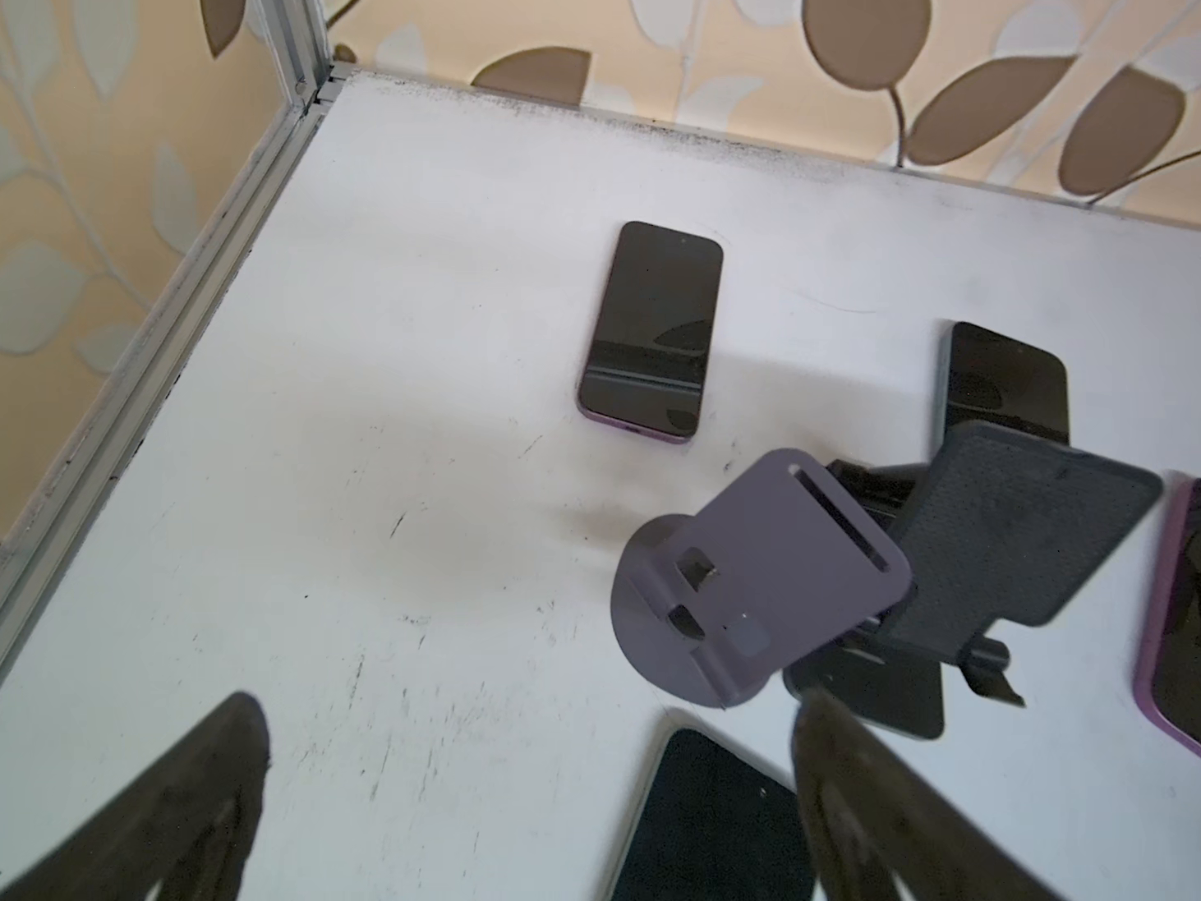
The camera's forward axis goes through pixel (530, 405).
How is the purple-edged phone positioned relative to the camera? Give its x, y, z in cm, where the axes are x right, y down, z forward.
7.2, -4.3, 33.8
